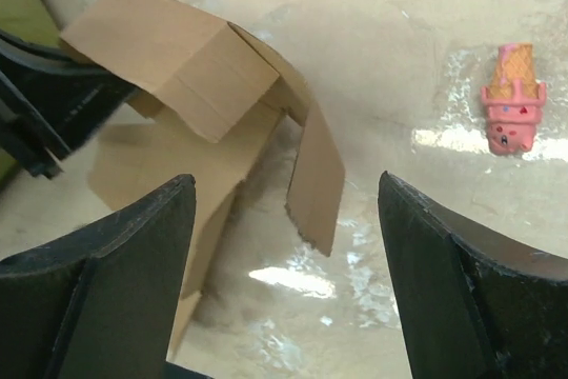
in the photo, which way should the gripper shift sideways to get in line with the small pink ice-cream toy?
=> right
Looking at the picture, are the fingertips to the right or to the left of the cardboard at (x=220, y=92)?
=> right
